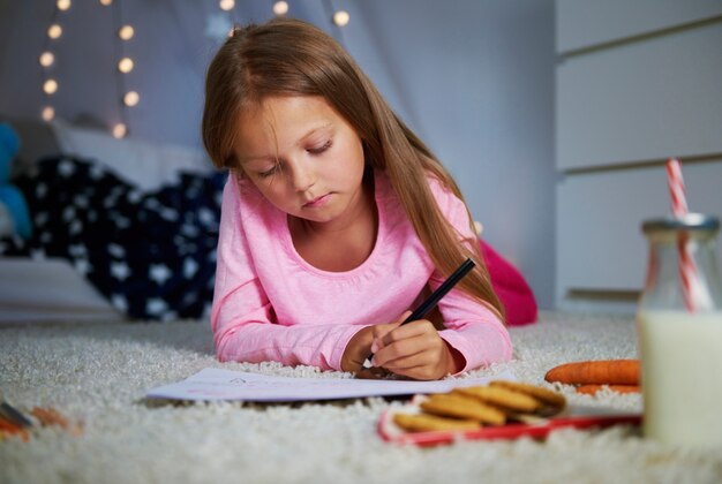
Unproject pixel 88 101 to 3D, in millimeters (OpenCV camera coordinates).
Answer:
(-1161, -597, 3139)

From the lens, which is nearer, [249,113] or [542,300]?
[249,113]

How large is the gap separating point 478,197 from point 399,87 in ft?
1.43

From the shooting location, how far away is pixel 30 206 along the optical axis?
2.32 m

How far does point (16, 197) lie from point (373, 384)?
1.88 m

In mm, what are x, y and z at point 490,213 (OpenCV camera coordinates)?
(404, -88, 2295)

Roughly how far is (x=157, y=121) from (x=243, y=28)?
2.27 metres

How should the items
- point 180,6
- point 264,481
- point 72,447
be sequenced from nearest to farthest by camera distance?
point 264,481, point 72,447, point 180,6

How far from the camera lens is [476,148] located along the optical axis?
234cm

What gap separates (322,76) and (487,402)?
54 centimetres

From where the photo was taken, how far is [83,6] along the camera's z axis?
3014mm

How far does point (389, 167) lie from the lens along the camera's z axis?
1.00 meters

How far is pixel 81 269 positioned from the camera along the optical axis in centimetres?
194

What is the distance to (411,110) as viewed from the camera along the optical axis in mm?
2373

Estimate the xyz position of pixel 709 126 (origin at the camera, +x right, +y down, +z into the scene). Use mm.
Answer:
(788, -262, 1664)

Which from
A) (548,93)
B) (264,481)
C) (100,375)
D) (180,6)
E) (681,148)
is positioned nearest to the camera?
(264,481)

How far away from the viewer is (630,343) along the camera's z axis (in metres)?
1.16

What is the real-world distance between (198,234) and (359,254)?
1.25 meters

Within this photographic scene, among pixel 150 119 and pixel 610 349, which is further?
pixel 150 119

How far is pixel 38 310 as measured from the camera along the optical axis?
189 centimetres

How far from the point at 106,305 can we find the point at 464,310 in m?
1.26

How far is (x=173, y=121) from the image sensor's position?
10.5 feet

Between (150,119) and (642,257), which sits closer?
(642,257)
